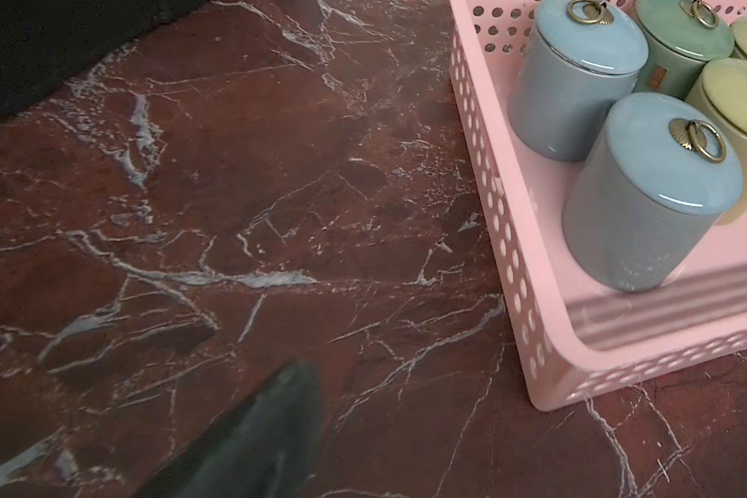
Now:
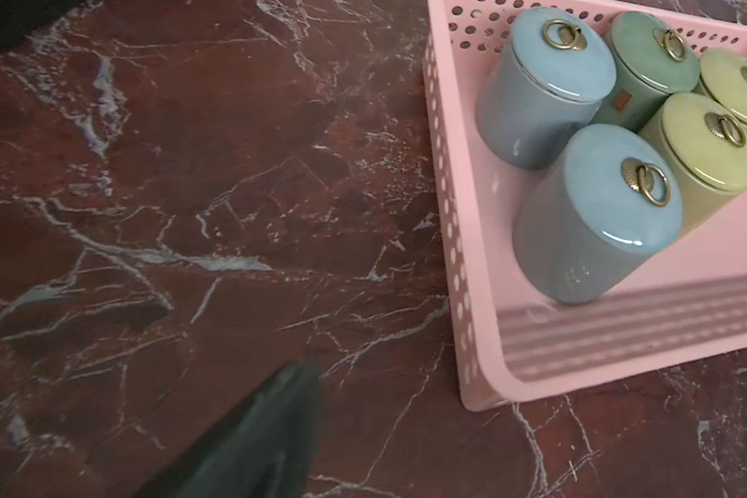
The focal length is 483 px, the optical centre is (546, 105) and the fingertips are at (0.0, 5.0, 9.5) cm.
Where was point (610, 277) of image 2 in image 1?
[675, 253]
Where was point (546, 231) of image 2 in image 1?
[596, 215]
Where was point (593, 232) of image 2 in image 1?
[649, 197]
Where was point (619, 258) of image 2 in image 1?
[682, 224]
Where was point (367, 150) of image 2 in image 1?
[402, 158]
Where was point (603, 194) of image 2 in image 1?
[653, 161]
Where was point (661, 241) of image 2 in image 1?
[724, 201]
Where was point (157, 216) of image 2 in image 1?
[199, 238]
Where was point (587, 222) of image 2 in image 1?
[641, 188]
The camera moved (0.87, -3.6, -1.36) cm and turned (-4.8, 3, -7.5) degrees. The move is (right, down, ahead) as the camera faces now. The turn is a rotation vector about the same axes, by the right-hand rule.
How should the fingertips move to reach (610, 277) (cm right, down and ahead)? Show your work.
Same point in image 1: (675, 253)
Lens distortion: small
With the camera's turn undone = (675, 253) rotated by (4.8, -3, 7.5) degrees = (629, 222)
Shift in y = 222 - 277 = -55 px
Pixels from centre = 222 - 105 = 117 px
Depth = (focal length · move down - pixels from centre · move ahead) / shift = (483 · (-3.6) - 117 · (-1.36)) / (-55) = (-1738.8 - (-159.12)) / (-55) = -1579.68 / (-55) = 28.7 cm
Right of the camera ≈ 3.8 cm
Down from the camera ≈ 9.6 cm
Offset = (right, down, depth) - fingertips = (3.8, 9.6, 28.7) - (0.0, 5.0, 9.5) = (3.8, 4.6, 19.2) cm
If I closed now, would that point be between the fingertips? no
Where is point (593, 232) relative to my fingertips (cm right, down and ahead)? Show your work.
Same point in image 1: (649, 197)
Lens distortion: small
With the camera's turn undone = (649, 197) rotated by (4.8, -3, 7.5) degrees = (612, 166)
Shift in y = 166 - 232 = -66 px
Pixels from centre = 166 - 105 = 61 px
Depth = (focal length · move down - pixels from centre · move ahead) / shift = (483 · (-3.6) - 61 · (-1.36)) / (-66) = (-1738.8 - (-82.96)) / (-66) = -1655.84 / (-66) = 25.1 cm
Right of the camera ≈ 2.4 cm
Down from the camera ≈ 6.2 cm
Offset = (right, down, depth) - fingertips = (2.4, 6.2, 25.1) - (0.0, 5.0, 9.5) = (2.4, 1.2, 15.6) cm
If I closed now, would that point be between the fingertips? no
